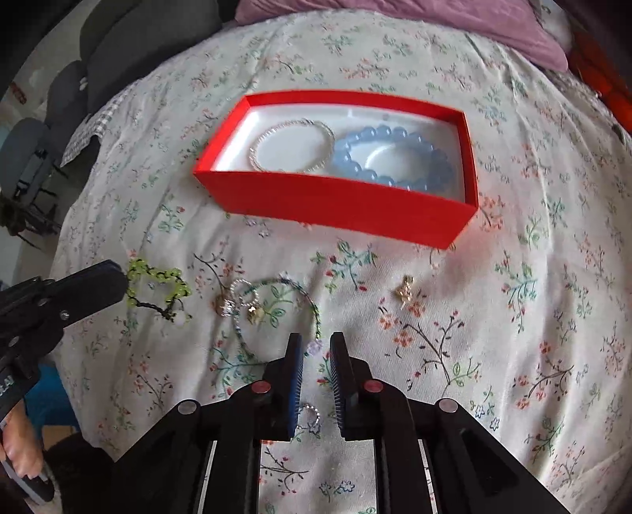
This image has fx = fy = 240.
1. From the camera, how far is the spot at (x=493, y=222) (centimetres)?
14.8 cm
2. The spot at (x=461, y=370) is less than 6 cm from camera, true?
no
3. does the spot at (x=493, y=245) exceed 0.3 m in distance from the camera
no
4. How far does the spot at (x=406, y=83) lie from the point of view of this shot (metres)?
0.196 m
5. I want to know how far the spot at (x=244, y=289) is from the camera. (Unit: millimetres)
169 mm
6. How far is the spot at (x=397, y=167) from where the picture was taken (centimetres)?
14.1 cm
